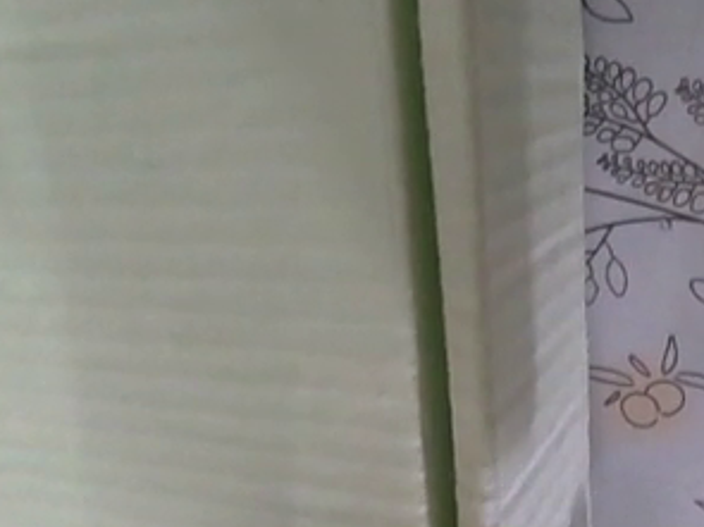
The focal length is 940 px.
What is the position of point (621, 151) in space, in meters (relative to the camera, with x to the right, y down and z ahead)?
(0.033, -0.014, 0.114)

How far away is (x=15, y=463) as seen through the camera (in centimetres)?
11.7

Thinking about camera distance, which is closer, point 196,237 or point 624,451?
point 196,237

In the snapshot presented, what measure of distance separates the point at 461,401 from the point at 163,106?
40 millimetres

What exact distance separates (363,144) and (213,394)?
3.2 cm

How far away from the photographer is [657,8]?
108mm

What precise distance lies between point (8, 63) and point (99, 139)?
0.043ft

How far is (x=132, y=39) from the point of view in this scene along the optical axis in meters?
0.095

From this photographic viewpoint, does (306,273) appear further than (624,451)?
No

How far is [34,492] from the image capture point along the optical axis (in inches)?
4.57

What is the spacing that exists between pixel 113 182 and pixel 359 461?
0.124 ft

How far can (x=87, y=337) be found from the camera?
106 millimetres

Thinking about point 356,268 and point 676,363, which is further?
point 676,363

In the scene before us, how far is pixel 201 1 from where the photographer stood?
9.0cm

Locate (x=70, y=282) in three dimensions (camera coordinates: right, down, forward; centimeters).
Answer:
(-3.0, 0.2, 10.5)

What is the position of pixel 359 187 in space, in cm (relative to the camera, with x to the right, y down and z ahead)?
(0.1, -0.7, 8.6)

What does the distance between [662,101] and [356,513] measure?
0.197 feet

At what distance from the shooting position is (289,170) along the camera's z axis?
8.9 cm

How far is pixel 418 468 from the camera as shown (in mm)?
89

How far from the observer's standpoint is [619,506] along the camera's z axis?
0.405 feet
